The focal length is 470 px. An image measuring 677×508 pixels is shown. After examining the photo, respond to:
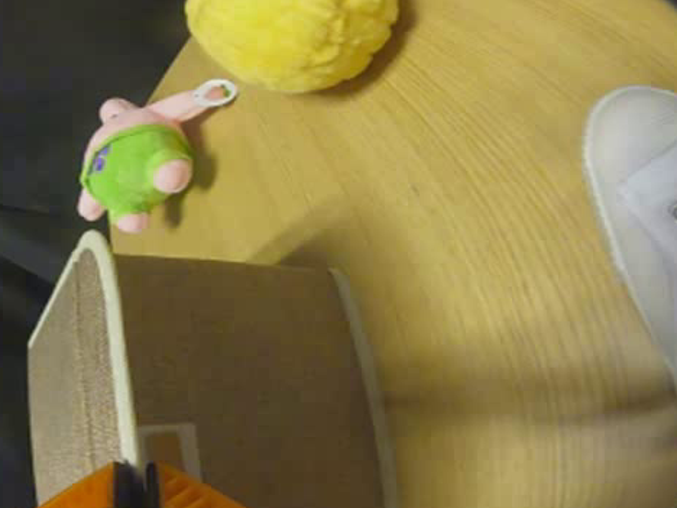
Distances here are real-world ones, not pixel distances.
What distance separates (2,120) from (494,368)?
854 mm

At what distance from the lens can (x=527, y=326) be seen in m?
0.216

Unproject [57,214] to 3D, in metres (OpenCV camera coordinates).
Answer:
(-0.643, -0.120, 0.961)

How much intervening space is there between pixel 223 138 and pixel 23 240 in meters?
0.730

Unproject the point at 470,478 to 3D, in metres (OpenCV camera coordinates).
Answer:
(0.081, 0.123, 0.217)

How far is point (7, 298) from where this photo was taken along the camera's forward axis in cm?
84.4

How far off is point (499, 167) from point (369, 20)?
0.411 feet

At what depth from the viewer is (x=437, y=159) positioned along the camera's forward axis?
27.1 cm

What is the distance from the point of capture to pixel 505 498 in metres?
0.198

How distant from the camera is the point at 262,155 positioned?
1.335 feet

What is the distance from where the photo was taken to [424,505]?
23.1cm

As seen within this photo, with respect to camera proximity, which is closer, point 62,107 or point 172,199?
point 172,199

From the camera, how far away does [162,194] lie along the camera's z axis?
0.471 m

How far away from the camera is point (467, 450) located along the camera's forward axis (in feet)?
0.732

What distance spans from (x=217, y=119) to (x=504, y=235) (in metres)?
0.353

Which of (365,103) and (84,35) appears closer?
(365,103)

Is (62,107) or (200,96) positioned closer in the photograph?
(200,96)
